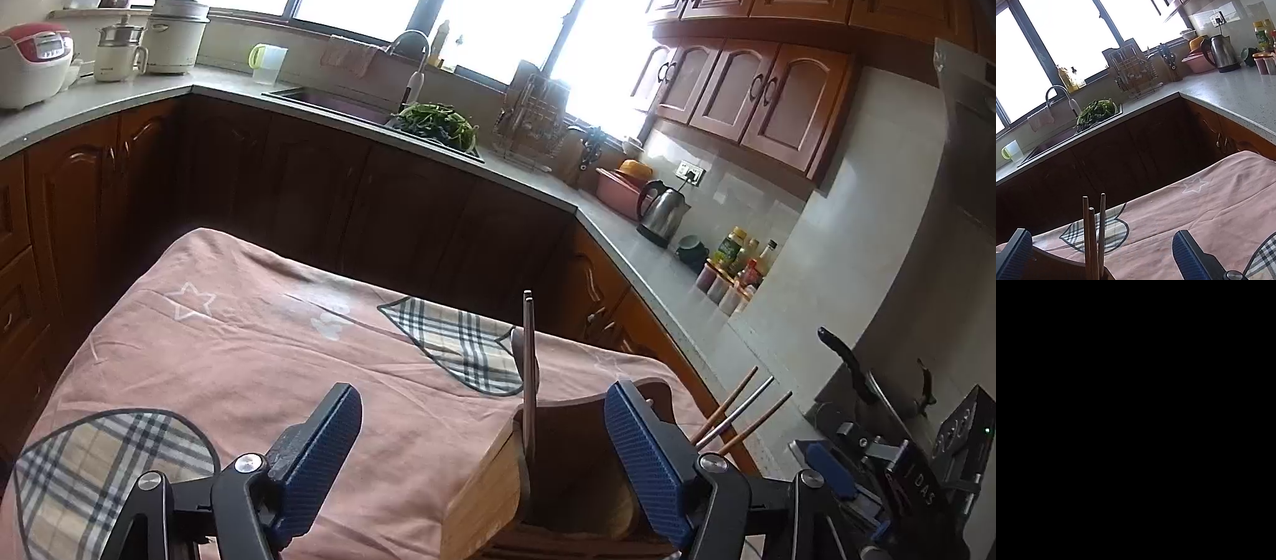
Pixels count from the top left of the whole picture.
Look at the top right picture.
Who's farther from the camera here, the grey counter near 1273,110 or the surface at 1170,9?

The surface at 1170,9.

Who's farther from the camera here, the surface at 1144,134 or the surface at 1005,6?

The surface at 1005,6.

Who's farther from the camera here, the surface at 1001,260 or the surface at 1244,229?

The surface at 1244,229.

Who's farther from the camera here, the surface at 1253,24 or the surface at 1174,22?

The surface at 1174,22.

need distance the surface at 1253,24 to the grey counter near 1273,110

About 70.9 cm.

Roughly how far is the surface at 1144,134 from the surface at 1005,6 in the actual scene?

About 179.7 cm.

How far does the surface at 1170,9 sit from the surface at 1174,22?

About 50.0 cm.

